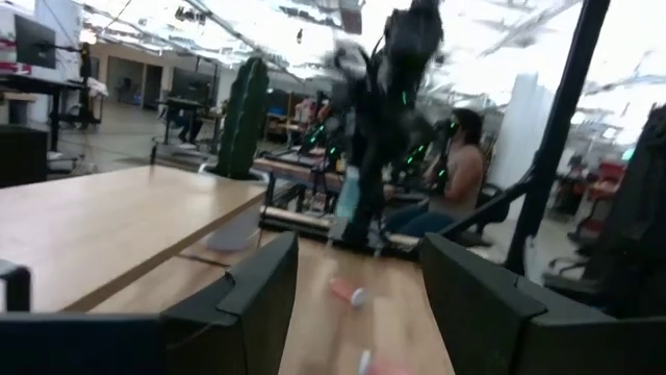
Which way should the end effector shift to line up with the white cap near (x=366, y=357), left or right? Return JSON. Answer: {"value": "right"}
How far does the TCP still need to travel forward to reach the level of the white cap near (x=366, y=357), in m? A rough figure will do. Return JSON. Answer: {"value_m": 0.22}
